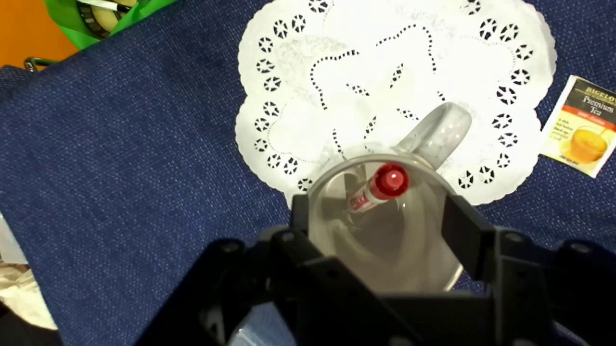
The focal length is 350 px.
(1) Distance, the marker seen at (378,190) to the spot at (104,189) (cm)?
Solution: approximately 26.4 cm
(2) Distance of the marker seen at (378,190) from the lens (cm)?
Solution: approximately 18.1 cm
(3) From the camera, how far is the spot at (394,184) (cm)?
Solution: approximately 17.5 cm
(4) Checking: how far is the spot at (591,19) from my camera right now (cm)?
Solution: approximately 26.8 cm
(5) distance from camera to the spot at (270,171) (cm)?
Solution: approximately 30.3 cm
